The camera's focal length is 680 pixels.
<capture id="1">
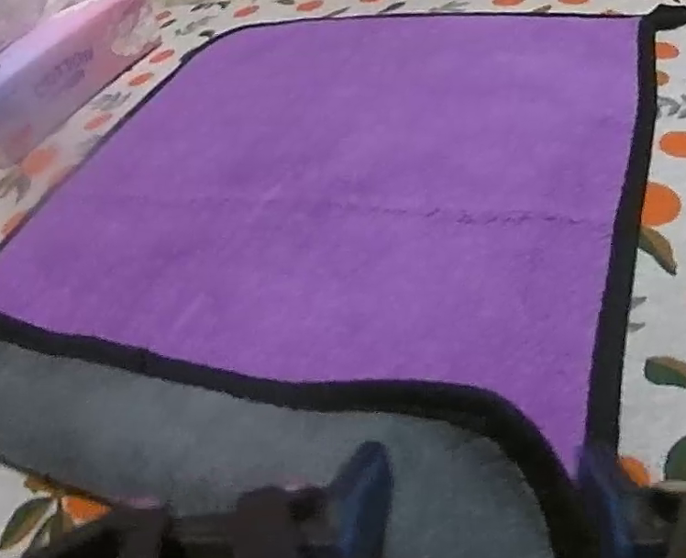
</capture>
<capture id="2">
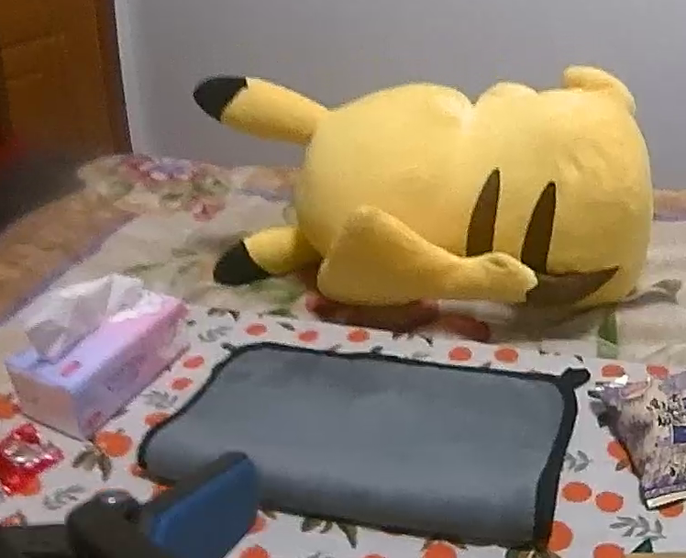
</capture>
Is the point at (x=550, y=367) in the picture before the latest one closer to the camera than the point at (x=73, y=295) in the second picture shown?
Yep.
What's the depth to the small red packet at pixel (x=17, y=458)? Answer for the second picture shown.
Approximately 51.2 cm.
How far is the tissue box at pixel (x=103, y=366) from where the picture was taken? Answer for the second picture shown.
Approximately 54.6 cm.
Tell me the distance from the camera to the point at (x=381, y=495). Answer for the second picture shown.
Approximately 43.2 cm.
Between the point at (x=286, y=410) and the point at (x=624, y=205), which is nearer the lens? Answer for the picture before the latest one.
The point at (x=286, y=410).
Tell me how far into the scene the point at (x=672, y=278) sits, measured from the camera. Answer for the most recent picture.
Approximately 72.2 cm.
